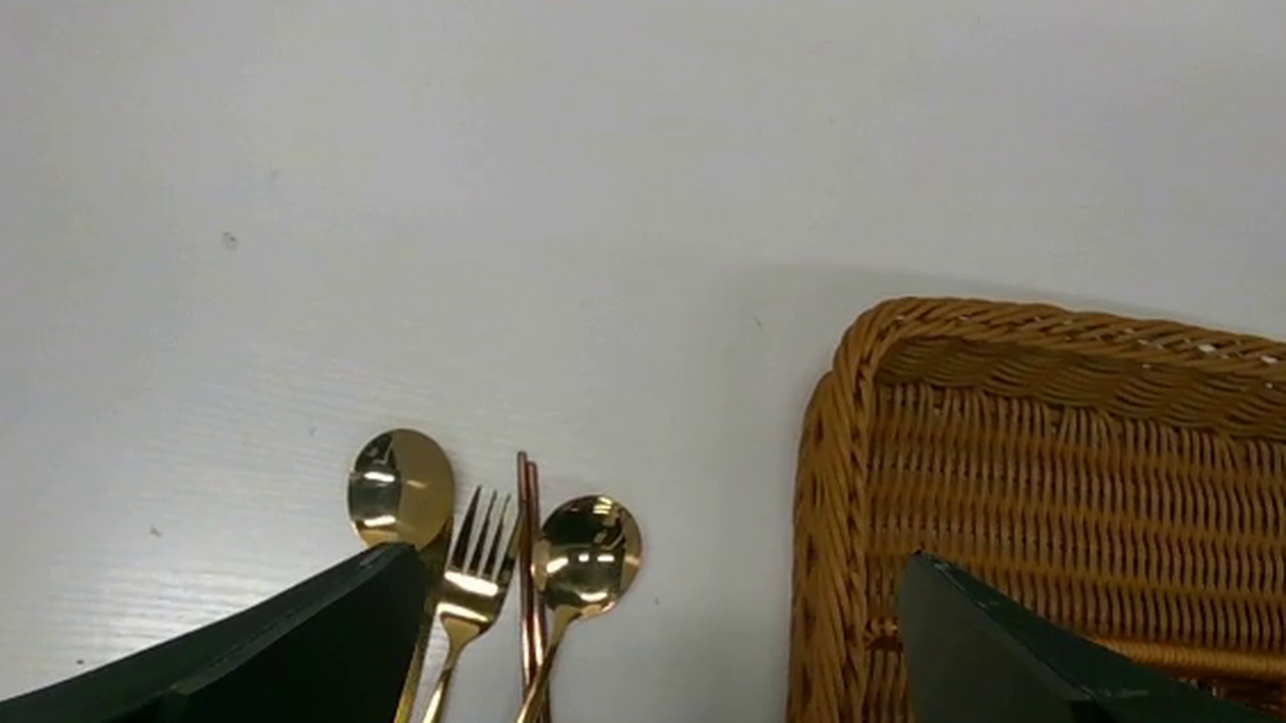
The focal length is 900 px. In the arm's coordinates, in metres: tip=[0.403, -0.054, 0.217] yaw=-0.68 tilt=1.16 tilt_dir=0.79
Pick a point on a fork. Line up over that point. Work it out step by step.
Fork: pixel (477, 569)
Going straight down, the gripper lands at: (559, 647)
Offset right in the picture ≈ -0.032 m
Offset up in the picture ≈ 0.029 m
Picture right, in the arm's axes = (cos(yaw), sin(yaw)) = (cos(-0.68), sin(-0.68)) = (0.778, -0.629)
Picture up, in the arm's axes = (-sin(yaw), cos(yaw)) = (0.629, 0.778)
Move = offset right * picture right + offset up * picture up = -0.032 * (0.778, -0.629) + 0.029 * (0.629, 0.778) = (-0.007, 0.043) m
Goal = tip + move = (0.403, -0.054) + (-0.007, 0.043) = (0.396, -0.011) m
Length of the move = sqrt((-0.007)^2 + 0.043^2) = 0.044 m
Lined up to begin with (within 0.02 m)? 0.044 >= 0.02, so no
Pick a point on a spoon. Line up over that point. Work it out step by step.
Spoon: pixel (589, 546)
Going straight down, the gripper lands at: (559, 647)
Offset right in the picture ≈ 0.009 m
Offset up in the picture ≈ 0.038 m
Picture right, in the arm's axes = (cos(yaw), sin(yaw)) = (cos(-0.68), sin(-0.68)) = (0.778, -0.629)
Picture up, in the arm's axes = (-sin(yaw), cos(yaw)) = (0.629, 0.778)
Move = offset right * picture right + offset up * picture up = 0.009 * (0.778, -0.629) + 0.038 * (0.629, 0.778) = (0.031, 0.024) m
Goal = tip + move = (0.403, -0.054) + (0.031, 0.024) = (0.434, -0.030) m
Length of the move = sqrt(0.031^2 + 0.024^2) = 0.039 m
Lined up to begin with (within 0.02 m)? 0.039 >= 0.02, so no
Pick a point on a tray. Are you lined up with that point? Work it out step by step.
Tray: pixel (1193, 496)
Going straight down, the gripper lands at: (559, 647)
Offset right in the picture ≈ 0.278 m
Offset up in the picture ≈ 0.072 m
Picture right, in the arm's axes = (cos(yaw), sin(yaw)) = (cos(-0.68), sin(-0.68)) = (0.778, -0.629)
Picture up, in the arm's axes = (-sin(yaw), cos(yaw)) = (0.629, 0.778)
Move = offset right * picture right + offset up * picture up = 0.278 * (0.778, -0.629) + 0.072 * (0.629, 0.778) = (0.262, -0.119) m
Goal = tip + move = (0.403, -0.054) + (0.262, -0.119) = (0.665, -0.173) m
Length of the move = sqrt(0.262^2 + (-0.119)^2) = 0.288 m
Lined up (within 0.02 m)? 0.288 >= 0.02, so no
